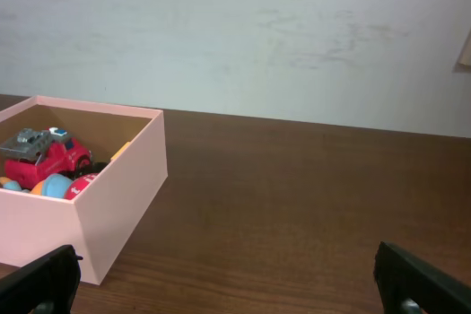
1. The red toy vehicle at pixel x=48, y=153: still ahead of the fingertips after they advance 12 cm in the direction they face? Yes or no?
Yes
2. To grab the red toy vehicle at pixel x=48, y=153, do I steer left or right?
left
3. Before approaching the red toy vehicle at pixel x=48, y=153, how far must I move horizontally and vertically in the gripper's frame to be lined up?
20.8 cm left; 7.4 cm down
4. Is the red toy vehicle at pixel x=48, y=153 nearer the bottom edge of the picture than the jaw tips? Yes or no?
No
